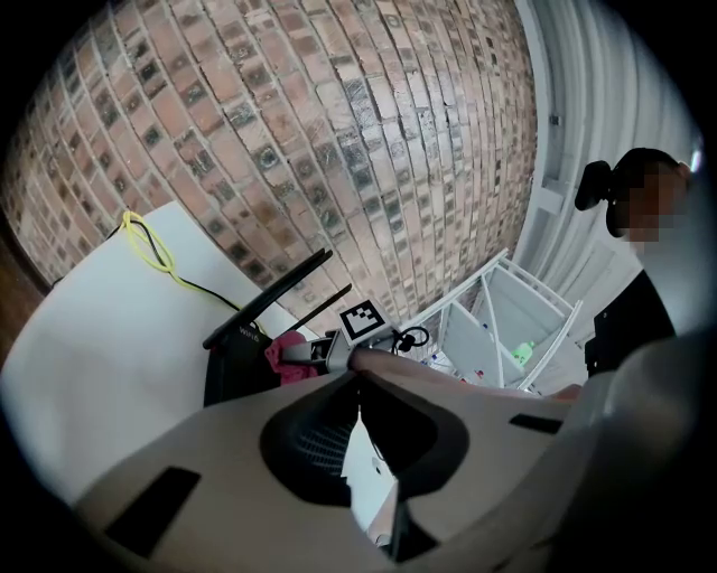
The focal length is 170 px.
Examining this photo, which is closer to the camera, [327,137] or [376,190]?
[327,137]

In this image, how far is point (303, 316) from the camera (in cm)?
59.8

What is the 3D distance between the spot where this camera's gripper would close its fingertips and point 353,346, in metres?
0.11

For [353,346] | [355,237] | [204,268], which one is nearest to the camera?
[353,346]

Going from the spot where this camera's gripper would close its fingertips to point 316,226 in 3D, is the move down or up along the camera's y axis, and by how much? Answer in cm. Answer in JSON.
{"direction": "up", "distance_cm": 20.7}

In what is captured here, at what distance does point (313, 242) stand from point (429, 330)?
3.823ft

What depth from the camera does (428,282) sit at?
2.679 feet

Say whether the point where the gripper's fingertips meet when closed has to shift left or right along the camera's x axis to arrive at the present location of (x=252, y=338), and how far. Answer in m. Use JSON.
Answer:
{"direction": "left", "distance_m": 0.180}

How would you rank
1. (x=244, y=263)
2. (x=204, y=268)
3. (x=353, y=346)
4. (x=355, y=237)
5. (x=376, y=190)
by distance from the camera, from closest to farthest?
1. (x=353, y=346)
2. (x=204, y=268)
3. (x=244, y=263)
4. (x=376, y=190)
5. (x=355, y=237)

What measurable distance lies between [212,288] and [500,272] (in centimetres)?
142.3

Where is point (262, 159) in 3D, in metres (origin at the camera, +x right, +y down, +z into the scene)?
(-0.201, -0.266, 0.284)

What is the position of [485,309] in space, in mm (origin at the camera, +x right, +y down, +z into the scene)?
(1123, 222, 1267)

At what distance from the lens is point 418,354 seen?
58.23 inches

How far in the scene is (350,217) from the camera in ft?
1.49

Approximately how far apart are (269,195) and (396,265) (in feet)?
1.59

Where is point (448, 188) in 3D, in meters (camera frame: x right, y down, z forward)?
(0.333, -0.350, 0.525)

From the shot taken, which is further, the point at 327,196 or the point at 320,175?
the point at 327,196

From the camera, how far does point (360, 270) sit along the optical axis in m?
0.58

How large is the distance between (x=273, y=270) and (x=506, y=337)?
173.9 cm

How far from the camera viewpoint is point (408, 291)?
784mm

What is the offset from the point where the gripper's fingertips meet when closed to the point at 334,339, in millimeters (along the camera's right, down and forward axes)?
(-40, 24, 117)

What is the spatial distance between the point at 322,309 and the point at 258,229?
25.4 centimetres

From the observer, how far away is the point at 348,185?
39.8 cm

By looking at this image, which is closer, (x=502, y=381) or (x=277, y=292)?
(x=277, y=292)

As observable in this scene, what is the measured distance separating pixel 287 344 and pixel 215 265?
240 mm

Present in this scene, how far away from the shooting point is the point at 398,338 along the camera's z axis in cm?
24.2

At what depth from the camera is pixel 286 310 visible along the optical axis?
55.0 cm
